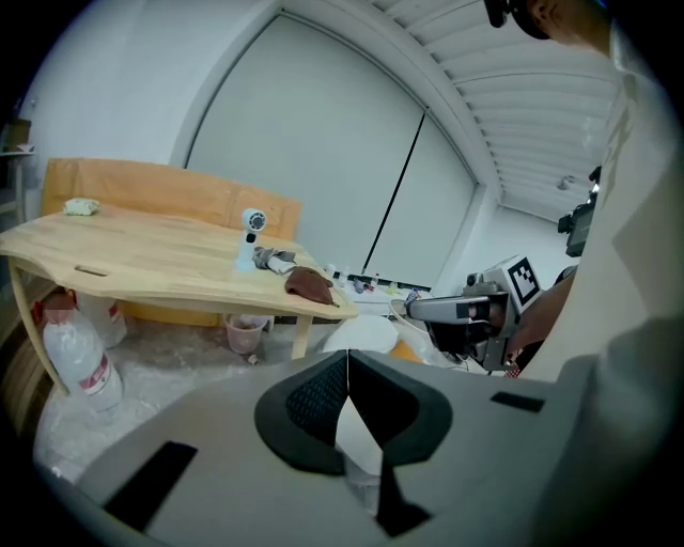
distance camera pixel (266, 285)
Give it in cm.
40.4 centimeters
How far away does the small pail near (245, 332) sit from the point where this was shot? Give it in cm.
82.4 centimeters
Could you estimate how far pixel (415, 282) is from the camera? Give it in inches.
91.0 inches
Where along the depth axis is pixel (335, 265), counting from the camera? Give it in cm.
154.4 centimeters
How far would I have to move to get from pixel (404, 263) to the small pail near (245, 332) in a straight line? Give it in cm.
185.8 centimeters
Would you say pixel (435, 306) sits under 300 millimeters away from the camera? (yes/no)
Yes
